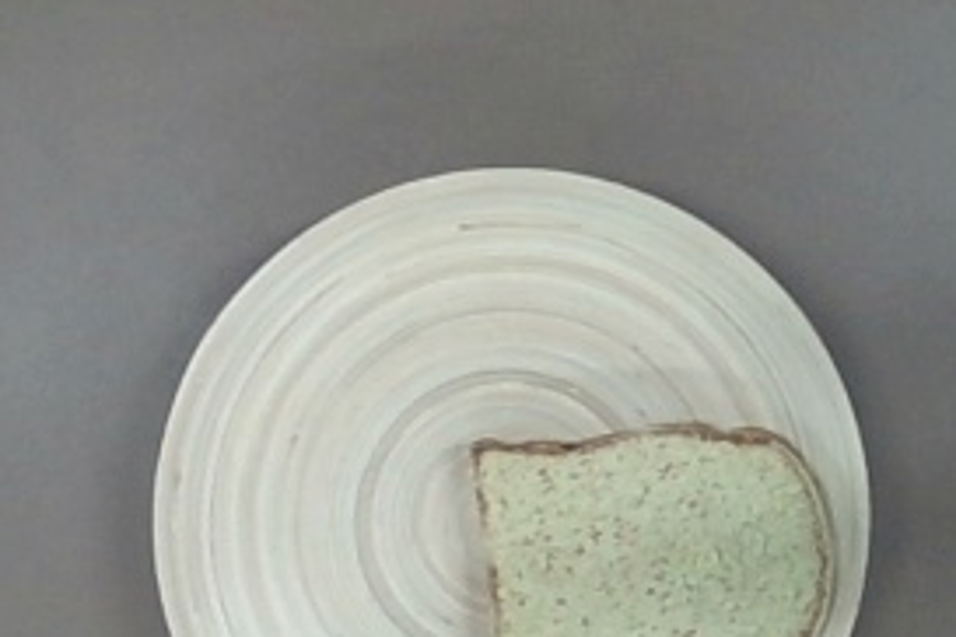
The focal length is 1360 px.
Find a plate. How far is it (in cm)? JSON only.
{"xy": [474, 306], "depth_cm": 58.3}
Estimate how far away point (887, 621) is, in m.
0.617
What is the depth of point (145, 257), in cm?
60.3
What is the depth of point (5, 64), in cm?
59.1
